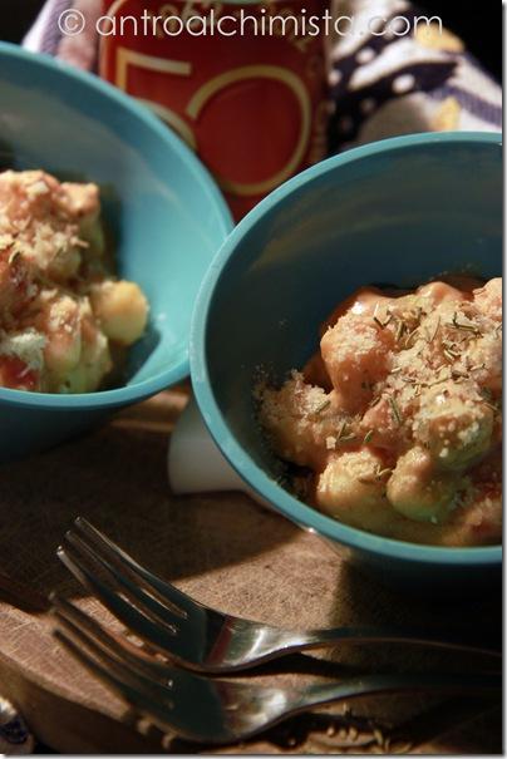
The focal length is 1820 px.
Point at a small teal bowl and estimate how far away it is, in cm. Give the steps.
Position in the image: (315, 272)
Opposite edges: (296, 521), (383, 141)
Size in the image = sqrt((383 - 296)^2 + (521 - 141)^2) = 390 px
Physical size ≈ 11.1 cm
Distance = focal length * physical size / size in the image = 1820 * 11.1 / 390 = 51.8 cm
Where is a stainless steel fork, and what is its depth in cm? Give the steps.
Position in the image: (225, 698)
Opposite edges: (59, 637), (496, 694)
Size in the image = sqrt((496 - 59)^2 + (694 - 637)^2) = 441 px
Physical size ≈ 11.3 cm
Distance = focal length * physical size / size in the image = 1820 * 11.3 / 441 = 46.6 cm
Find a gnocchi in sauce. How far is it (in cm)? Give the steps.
Position in the image: (402, 413)
Opposite edges: (387, 536), (419, 287)
Size in the image = sqrt((419 - 387)^2 + (536 - 287)^2) = 251 px
Physical size ≈ 6.6 cm
Distance = focal length * physical size / size in the image = 1820 * 6.6 / 251 = 47.9 cm
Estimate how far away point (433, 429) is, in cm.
46.0
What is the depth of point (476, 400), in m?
0.463
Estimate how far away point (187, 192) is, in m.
0.588
